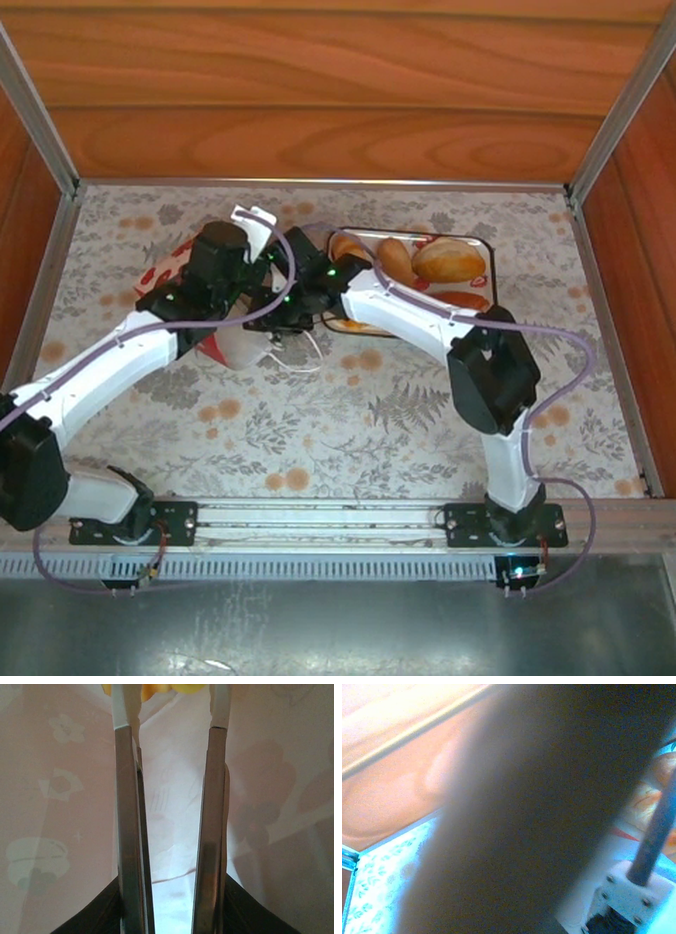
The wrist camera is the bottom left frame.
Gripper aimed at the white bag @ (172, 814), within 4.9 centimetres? Yes
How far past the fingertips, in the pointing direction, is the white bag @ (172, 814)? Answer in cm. 13.9 centimetres
